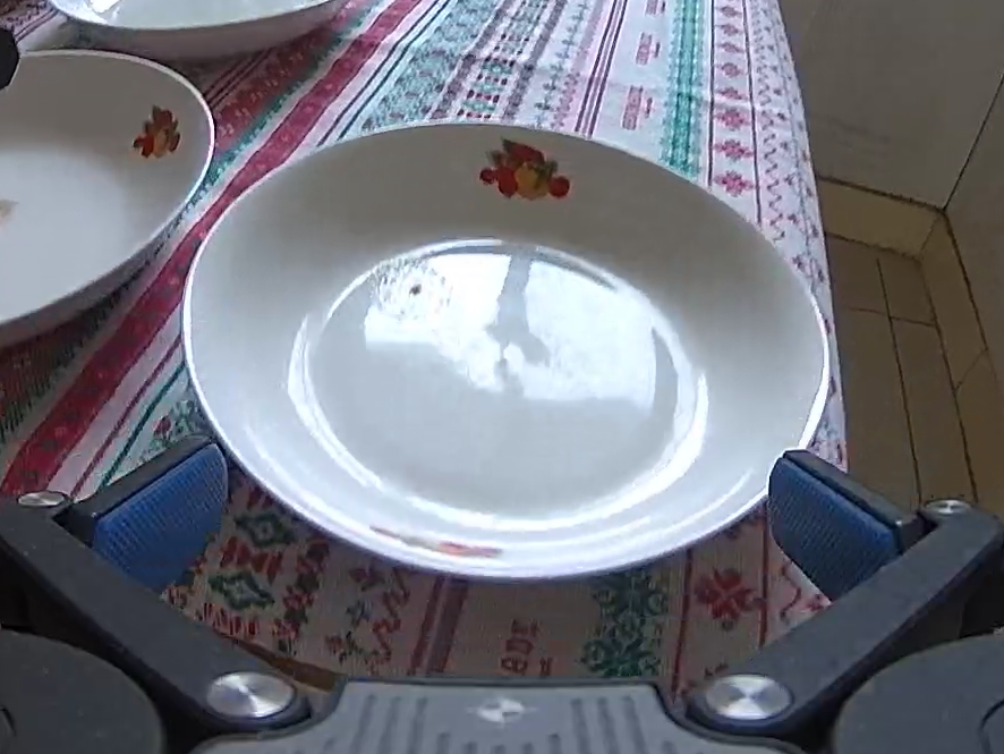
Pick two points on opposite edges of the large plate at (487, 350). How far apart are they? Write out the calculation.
Real size ≈ 17.3 cm
Opposite edges: (184, 311), (826, 396)
Size in the image = √((826 - 184)² + (396 - 311)²) = 648 px
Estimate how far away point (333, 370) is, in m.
0.243
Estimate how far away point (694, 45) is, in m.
0.457
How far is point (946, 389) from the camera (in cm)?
106.3
